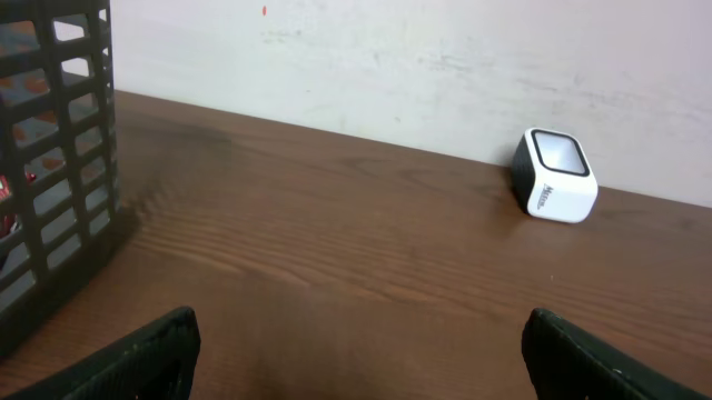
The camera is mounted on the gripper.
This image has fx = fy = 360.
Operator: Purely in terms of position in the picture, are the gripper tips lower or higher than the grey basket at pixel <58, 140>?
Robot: The gripper tips are lower in the picture.
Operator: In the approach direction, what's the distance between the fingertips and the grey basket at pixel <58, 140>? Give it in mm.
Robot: I'd say 129 mm.
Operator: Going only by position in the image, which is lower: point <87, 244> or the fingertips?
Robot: In the image, the fingertips appear lower than point <87, 244>.
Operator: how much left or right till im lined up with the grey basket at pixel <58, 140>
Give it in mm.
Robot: 173 mm left, roughly.
